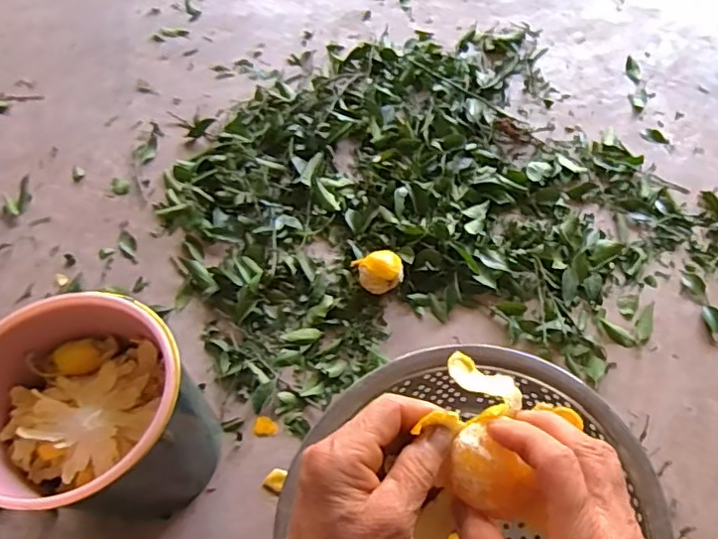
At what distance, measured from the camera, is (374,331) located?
34.58 inches

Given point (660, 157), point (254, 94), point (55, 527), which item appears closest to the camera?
point (55, 527)

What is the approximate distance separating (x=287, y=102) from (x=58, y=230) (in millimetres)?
439

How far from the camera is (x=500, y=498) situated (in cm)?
27.7

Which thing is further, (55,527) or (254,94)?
(254,94)

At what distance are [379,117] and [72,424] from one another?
2.300 ft

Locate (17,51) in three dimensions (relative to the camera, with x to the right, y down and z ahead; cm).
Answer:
(-64.3, -41.0, 125.9)

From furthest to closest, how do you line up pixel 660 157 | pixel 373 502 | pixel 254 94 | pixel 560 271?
1. pixel 254 94
2. pixel 660 157
3. pixel 560 271
4. pixel 373 502

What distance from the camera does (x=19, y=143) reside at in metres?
1.131

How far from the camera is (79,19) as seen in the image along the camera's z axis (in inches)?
51.26

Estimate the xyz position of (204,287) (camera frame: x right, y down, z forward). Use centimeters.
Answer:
(-23.1, 3.1, 93.7)

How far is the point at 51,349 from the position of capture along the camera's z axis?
70.0 centimetres

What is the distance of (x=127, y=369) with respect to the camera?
2.305ft

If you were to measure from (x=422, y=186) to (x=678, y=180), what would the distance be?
0.448 metres

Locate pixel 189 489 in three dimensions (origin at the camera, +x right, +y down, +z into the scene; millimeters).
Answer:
(-206, 275, 738)

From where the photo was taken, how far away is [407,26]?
1.213 m

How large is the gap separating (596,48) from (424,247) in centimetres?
59.6

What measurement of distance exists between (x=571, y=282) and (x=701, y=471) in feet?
1.062

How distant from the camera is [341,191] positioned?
100.9cm

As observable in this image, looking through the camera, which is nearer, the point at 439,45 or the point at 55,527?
the point at 55,527

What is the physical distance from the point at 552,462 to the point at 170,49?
3.924 ft

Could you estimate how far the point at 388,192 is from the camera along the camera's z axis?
3.234 ft

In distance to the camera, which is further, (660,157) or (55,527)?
(660,157)
